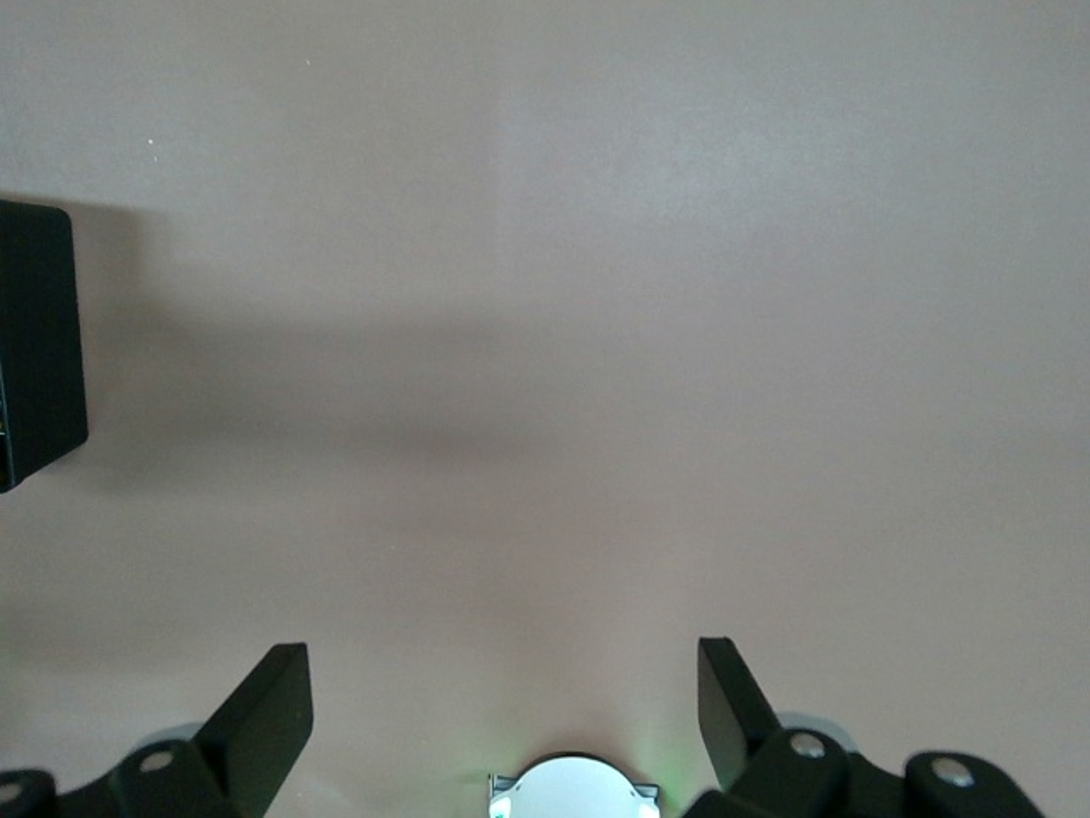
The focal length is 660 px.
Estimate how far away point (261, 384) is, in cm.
62.1
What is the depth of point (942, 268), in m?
0.565
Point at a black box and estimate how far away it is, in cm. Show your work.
Pixel: (43, 401)
Edges: (44, 207), (44, 466)
Size in the image = 466 - 207 = 259 px
Physical size: about 21.9 cm
Distance from the camera = focal length * physical size / size in the image = 660 * 21.9 / 259 = 55.8 cm
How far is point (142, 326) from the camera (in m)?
0.610
